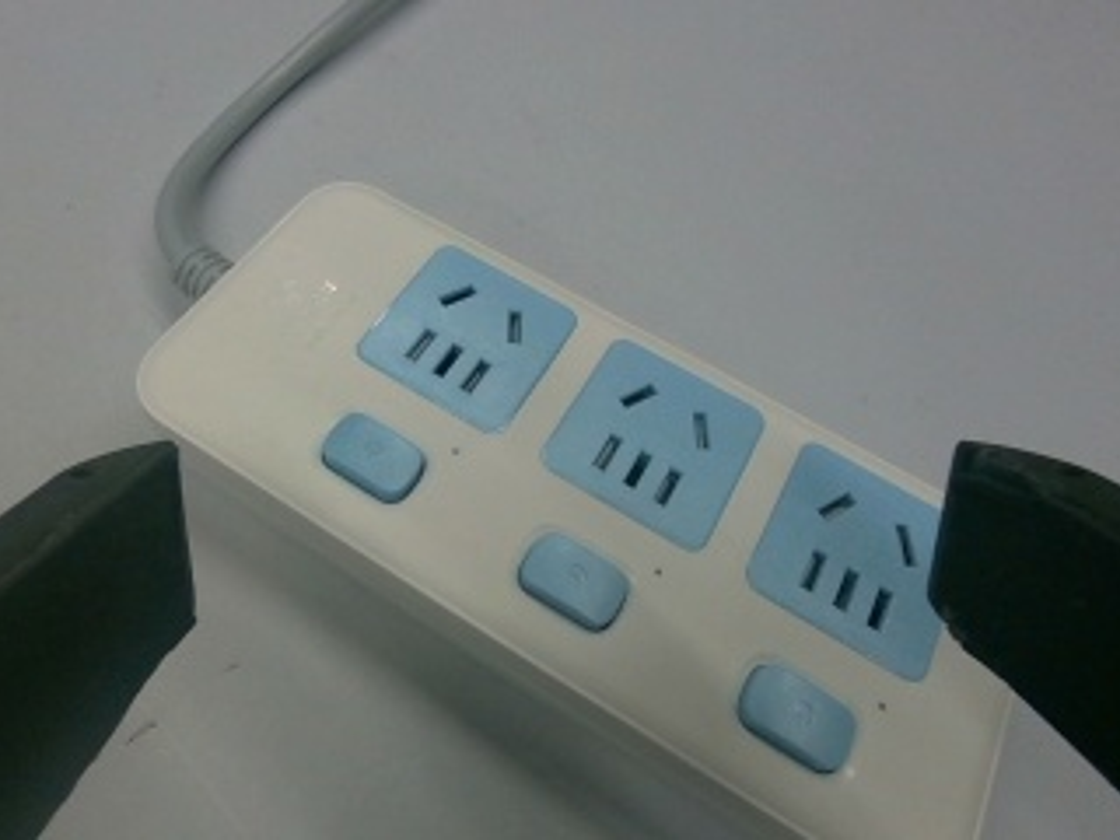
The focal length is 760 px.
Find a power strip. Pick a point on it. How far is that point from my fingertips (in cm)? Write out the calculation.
Where the fingertips would meet: pixel (548, 463), depth ≈ 11.2 cm
Power strip: pixel (589, 509), depth ≈ 13.8 cm
Forward = object depth - fingertip depth = 13.8 - 11.2 = 2.6 cm
Right of the fingertips ≈ 0.9 cm
Down from the fingertips ≈ 1.0 cm
Total distance = sqrt(forward^2 + right^2 + down^2) = sqrt(2.6^2 + 0.9^2 + 1.0^2) = 2.9 cm
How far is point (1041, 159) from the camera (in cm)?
23.2
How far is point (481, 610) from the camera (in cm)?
12.8
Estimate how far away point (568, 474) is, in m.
0.141
